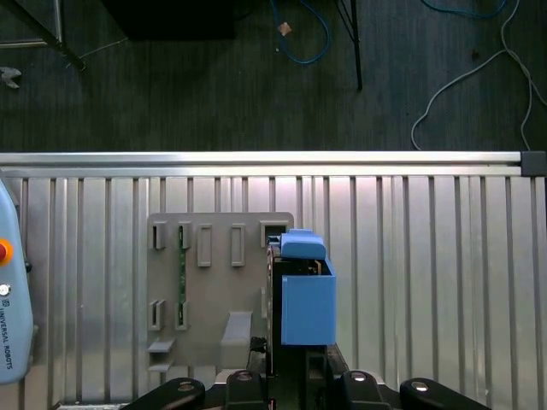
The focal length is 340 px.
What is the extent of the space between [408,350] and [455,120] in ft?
3.853

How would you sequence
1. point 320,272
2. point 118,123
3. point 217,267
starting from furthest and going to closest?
point 118,123 → point 217,267 → point 320,272

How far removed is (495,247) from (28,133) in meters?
1.557

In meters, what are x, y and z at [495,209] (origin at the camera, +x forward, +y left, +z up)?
(0.506, -0.335, -0.001)

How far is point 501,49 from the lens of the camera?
4.555 feet

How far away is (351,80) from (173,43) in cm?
73.2

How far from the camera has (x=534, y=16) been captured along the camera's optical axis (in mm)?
1398

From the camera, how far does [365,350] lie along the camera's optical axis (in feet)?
1.616

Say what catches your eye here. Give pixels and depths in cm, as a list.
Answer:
- grey fixture plate (214, 299): 47.8 cm
- desk (428, 281): 49.9 cm

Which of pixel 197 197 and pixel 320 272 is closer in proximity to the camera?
pixel 320 272

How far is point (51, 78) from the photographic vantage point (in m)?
1.319

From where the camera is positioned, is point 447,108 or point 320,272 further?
point 447,108

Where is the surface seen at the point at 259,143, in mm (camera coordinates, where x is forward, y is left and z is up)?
(1332, 56, 260)

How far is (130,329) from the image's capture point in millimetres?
481

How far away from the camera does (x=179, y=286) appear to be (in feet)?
1.542

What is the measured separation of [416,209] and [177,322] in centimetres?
37.9

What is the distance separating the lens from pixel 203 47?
1347 mm

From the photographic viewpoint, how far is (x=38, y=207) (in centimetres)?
48.2
